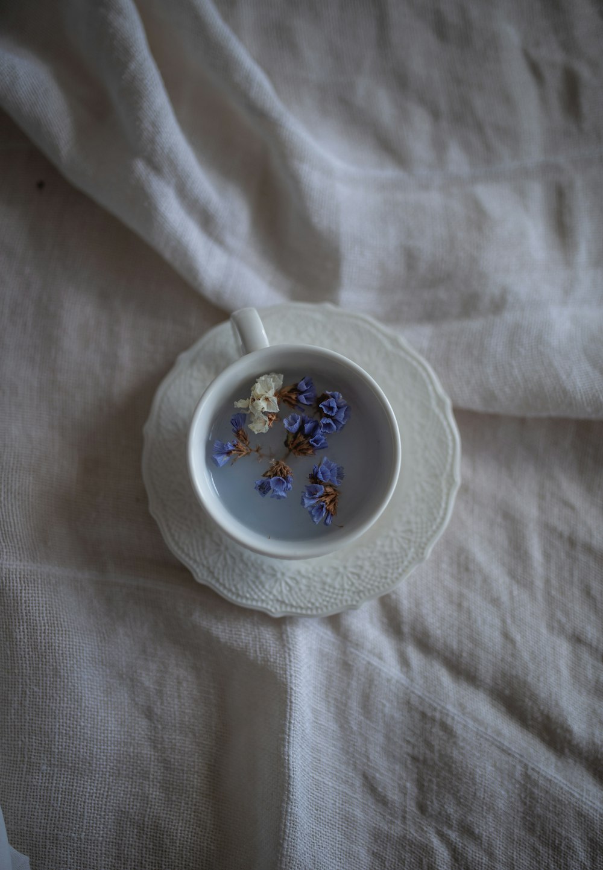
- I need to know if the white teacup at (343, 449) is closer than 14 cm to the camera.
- No
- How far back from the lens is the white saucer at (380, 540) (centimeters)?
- Roughly 34.9 cm.
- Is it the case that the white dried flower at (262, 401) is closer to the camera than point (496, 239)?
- Yes
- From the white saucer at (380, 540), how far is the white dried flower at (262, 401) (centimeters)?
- Around 8.6 cm, point to point.
